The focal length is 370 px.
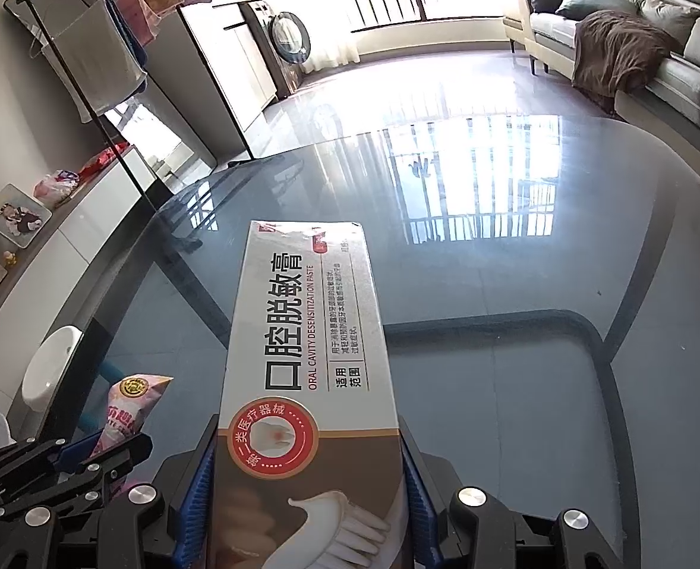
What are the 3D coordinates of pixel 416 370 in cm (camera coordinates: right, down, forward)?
(3.8, 4.7, 19.7)

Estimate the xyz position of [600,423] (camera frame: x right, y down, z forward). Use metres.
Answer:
(0.131, 0.063, 0.145)

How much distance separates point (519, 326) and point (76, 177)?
5.070 feet

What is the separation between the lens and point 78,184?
1.100m

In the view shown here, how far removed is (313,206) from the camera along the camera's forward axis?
34.7cm

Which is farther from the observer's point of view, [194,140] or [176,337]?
[194,140]

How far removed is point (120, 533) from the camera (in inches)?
1.98

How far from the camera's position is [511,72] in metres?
2.020

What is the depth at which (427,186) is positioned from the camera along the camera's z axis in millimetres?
323

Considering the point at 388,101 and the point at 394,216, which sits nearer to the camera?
the point at 394,216

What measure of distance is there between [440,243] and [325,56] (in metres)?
3.118

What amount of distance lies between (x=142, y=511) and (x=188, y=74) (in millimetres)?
1900

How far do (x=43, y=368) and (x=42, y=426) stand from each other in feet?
2.308

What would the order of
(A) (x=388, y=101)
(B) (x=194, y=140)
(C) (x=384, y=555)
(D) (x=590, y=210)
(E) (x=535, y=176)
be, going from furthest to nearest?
1. (A) (x=388, y=101)
2. (B) (x=194, y=140)
3. (E) (x=535, y=176)
4. (D) (x=590, y=210)
5. (C) (x=384, y=555)

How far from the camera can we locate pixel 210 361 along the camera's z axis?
0.243 m

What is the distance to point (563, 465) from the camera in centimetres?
13.7

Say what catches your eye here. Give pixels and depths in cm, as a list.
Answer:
- toothpaste box (304, 387): 10.7 cm

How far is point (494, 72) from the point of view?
2.048 m
